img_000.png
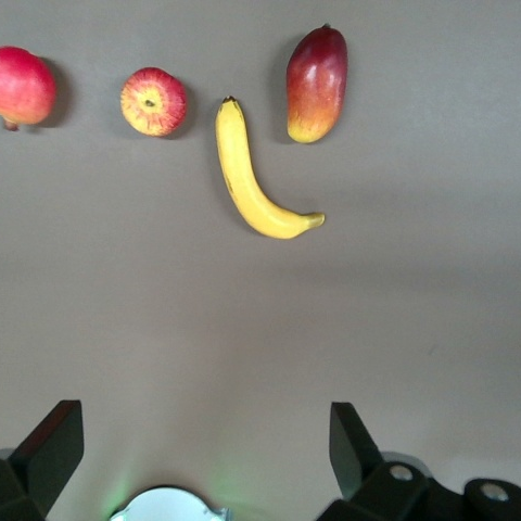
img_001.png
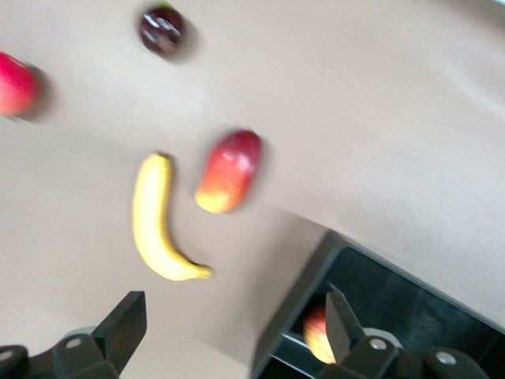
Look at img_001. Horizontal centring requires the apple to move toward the right.
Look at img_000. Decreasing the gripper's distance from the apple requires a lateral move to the left.
